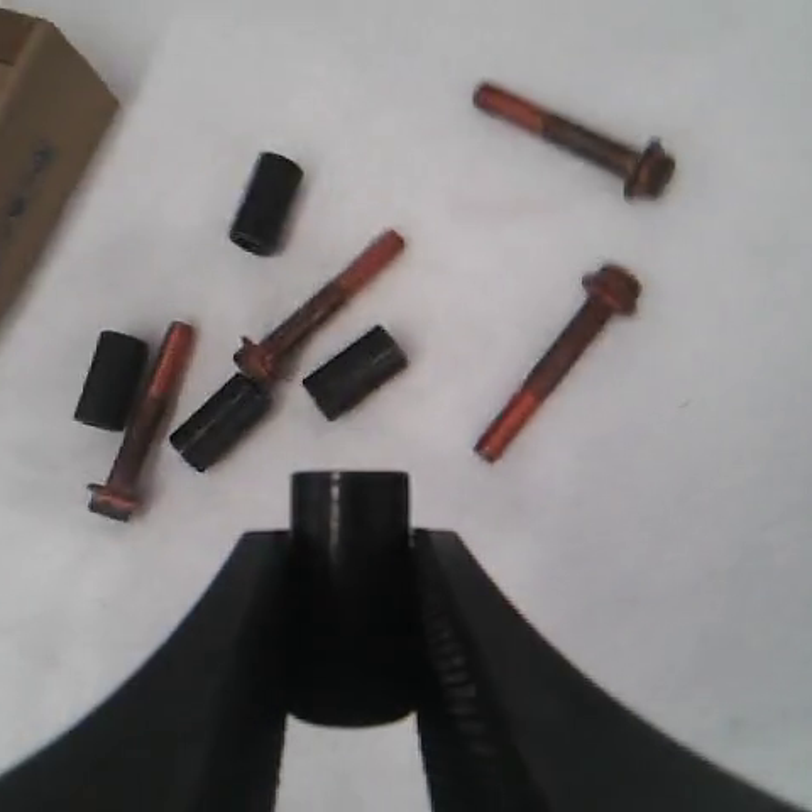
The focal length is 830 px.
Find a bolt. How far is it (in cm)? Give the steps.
Position in the image: (613, 288)
Edges: (494, 420), (629, 272)
Apparent size = sqrt((629 - 494)^2 + (420 - 272)^2) = 200 px
Physical size ≈ 6.0 cm
Depth = focal length * physical size / apparent size = 830 * 6.0 / 200 = 24.9 cm
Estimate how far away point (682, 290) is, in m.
0.259
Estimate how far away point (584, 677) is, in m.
0.080
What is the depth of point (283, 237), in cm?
29.4
